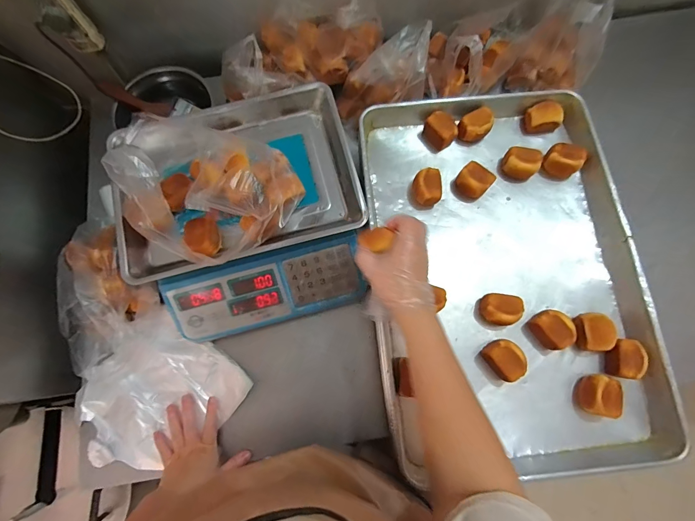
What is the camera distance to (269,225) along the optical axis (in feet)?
1.601

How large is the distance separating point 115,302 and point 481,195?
64.8 centimetres

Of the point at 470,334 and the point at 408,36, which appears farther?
the point at 408,36

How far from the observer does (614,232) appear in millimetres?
546

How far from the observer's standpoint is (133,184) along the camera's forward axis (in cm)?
39.1

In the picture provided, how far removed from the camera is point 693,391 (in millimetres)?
1454

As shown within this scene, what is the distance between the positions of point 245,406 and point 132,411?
0.193 m

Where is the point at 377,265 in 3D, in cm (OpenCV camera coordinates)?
(4.0, 0.7, 44.1)

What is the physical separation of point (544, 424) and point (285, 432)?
1.391 feet

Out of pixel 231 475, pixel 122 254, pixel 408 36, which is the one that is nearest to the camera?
pixel 231 475

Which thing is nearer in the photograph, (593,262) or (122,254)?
(122,254)

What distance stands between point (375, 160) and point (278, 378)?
0.437 m

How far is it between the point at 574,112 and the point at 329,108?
44.0 centimetres

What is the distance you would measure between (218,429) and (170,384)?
12.0cm

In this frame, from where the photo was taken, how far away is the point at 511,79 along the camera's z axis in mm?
712

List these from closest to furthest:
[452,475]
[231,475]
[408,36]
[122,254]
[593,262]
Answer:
[452,475] → [231,475] → [122,254] → [593,262] → [408,36]

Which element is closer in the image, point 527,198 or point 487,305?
point 487,305

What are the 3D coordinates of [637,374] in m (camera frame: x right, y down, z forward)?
(0.424, 0.168, 0.479)

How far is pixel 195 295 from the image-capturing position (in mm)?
561

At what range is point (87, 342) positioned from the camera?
1.859 feet

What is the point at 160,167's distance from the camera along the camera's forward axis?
1.698ft

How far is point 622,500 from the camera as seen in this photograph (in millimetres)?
1297

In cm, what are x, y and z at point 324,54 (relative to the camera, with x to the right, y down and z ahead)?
(-4.1, -37.9, 62.0)
